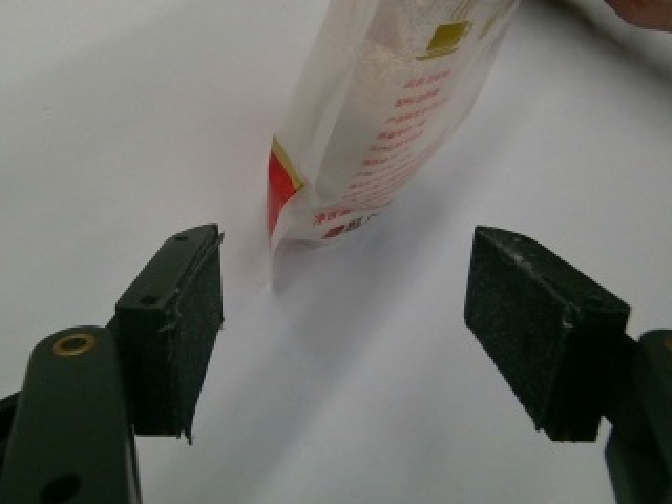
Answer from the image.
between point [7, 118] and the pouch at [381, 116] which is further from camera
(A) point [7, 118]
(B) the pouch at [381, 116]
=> (A) point [7, 118]
